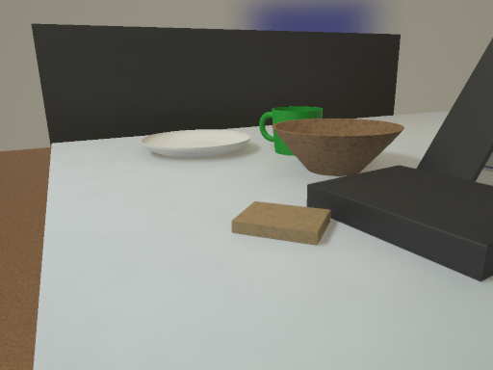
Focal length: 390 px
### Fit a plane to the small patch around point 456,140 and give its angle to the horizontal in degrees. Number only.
55

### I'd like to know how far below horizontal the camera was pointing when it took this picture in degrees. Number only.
16

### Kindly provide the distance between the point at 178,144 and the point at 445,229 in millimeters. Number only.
528

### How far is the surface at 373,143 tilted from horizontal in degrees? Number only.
52

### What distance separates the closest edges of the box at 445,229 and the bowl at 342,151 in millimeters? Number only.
33

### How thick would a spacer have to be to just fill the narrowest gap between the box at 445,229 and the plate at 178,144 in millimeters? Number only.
236

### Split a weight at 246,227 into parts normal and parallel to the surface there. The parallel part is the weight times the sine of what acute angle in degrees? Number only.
89

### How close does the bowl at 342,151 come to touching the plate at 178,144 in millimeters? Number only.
81

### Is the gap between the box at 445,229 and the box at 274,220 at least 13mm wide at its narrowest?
No.

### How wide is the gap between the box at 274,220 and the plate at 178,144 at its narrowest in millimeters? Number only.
229

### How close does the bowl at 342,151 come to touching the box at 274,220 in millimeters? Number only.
119

